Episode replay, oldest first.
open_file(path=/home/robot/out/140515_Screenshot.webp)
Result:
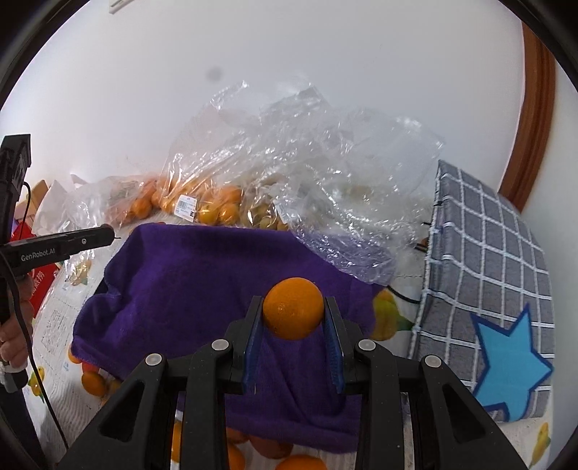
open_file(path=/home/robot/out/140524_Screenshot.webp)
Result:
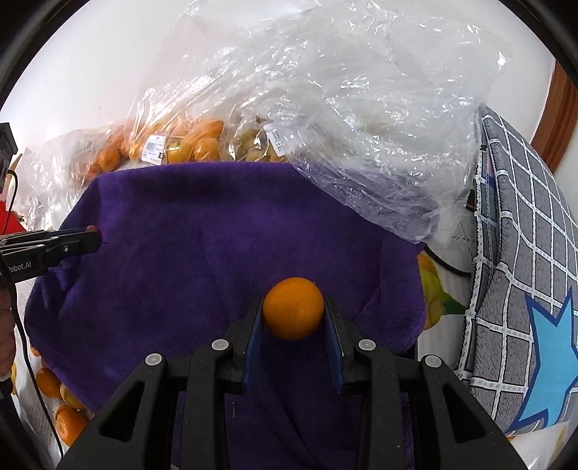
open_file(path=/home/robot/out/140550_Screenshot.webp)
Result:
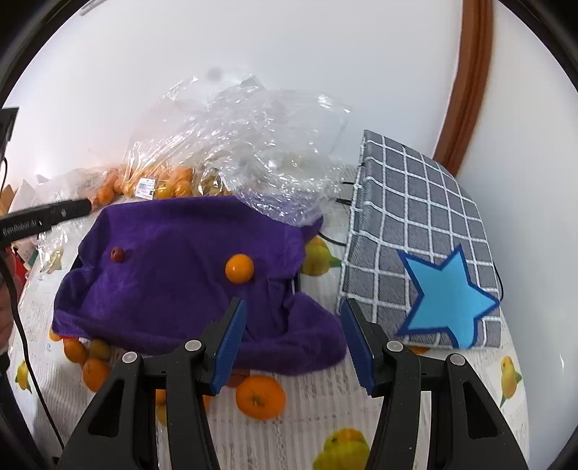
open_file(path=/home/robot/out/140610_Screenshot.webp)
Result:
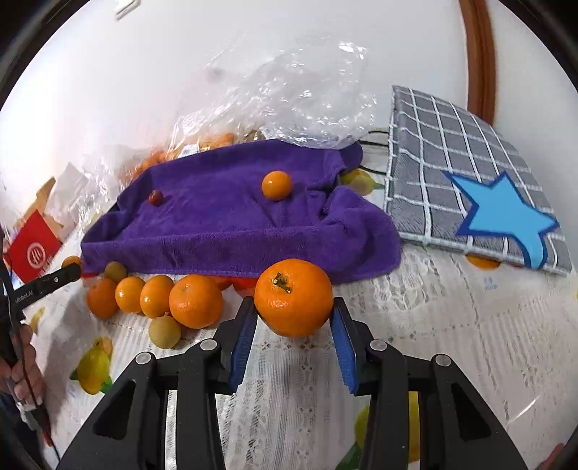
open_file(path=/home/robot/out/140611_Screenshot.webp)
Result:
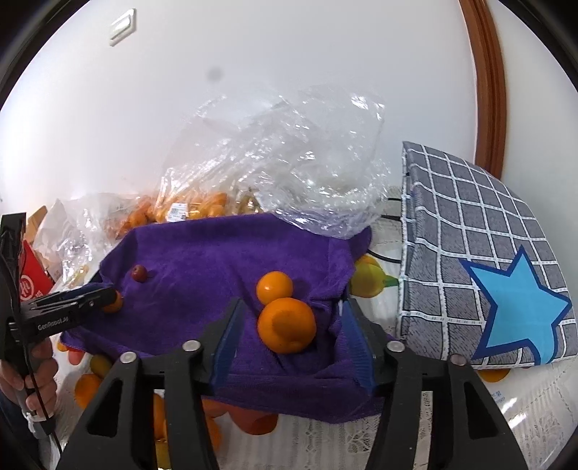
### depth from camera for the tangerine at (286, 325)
~14.5 cm

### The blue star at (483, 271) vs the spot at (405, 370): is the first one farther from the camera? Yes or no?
yes

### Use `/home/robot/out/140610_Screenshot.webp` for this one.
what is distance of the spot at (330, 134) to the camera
~26.3 cm

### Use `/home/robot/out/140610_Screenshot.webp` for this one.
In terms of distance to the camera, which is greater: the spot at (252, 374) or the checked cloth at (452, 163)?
the checked cloth at (452, 163)

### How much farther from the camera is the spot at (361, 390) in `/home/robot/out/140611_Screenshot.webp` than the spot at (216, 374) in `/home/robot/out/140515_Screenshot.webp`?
4.3 cm

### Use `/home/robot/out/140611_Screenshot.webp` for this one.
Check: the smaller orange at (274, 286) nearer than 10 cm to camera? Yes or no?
no

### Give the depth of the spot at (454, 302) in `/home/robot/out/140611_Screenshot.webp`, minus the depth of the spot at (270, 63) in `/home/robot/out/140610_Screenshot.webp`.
-18.5 cm

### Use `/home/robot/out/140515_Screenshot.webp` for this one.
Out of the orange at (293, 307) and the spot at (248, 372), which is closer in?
the spot at (248, 372)

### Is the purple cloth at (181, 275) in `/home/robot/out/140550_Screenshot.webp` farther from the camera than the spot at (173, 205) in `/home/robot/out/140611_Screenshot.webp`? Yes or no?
no

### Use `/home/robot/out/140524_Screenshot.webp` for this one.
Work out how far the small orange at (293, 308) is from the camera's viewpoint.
~10.0 cm

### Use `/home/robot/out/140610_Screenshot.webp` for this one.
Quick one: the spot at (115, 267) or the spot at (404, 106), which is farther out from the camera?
the spot at (404, 106)

